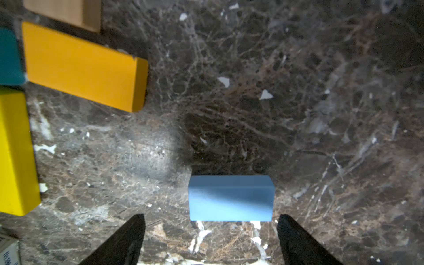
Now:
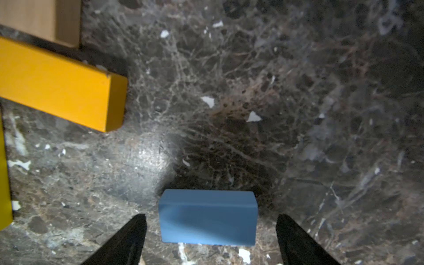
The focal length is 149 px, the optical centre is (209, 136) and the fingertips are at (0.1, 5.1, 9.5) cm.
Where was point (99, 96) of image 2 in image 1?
[126, 78]
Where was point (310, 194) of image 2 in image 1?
[315, 164]
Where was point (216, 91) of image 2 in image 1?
[231, 72]
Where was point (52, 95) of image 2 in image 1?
[81, 78]
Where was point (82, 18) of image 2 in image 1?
[103, 2]
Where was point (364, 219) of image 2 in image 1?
[361, 184]
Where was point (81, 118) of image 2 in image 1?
[109, 99]
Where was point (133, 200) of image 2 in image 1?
[155, 177]
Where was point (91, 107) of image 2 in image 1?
[119, 89]
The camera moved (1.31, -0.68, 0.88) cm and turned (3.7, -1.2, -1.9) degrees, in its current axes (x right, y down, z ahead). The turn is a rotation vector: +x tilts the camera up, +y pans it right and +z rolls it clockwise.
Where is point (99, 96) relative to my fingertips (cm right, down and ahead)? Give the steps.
Same point in image 1: (126, 78)
Lens distortion: small
Without the rotation = (126, 78) rotated by (-3.7, 1.2, 1.9) degrees = (134, 87)
Shift in x = 134 - 99 = 35 px
Pixels from centre = 134 - 209 = -75 px
Depth = (focal length * move right - pixels from centre * move ahead) / shift = (149 * 1.31 - (-75) * 0.88) / 35 = (195.19 - (-66)) / 35 = 261.19 / 35 = 7.5 cm
Right of the camera: about -5.5 cm
Down from the camera: about -1.8 cm
Offset = (right, down, depth) - fingertips = (-5.5, -1.8, 7.5) - (0.1, 5.1, 9.5) = (-5.6, -6.9, -2.0) cm
Would closing now pinch that exact spot? no
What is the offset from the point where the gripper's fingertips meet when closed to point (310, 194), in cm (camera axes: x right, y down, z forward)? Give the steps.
Same point in image 1: (315, 164)
Lens distortion: small, but non-square pixels can throw off triangulation
Depth by eye: about 9.9 cm
Right of the camera: about 6.7 cm
Down from the camera: about 3.6 cm
Offset = (right, down, depth) - fingertips = (6.7, 3.6, 9.9) - (0.1, 5.1, 9.5) = (6.6, -1.5, 0.4) cm
Would closing now pinch that exact spot? no
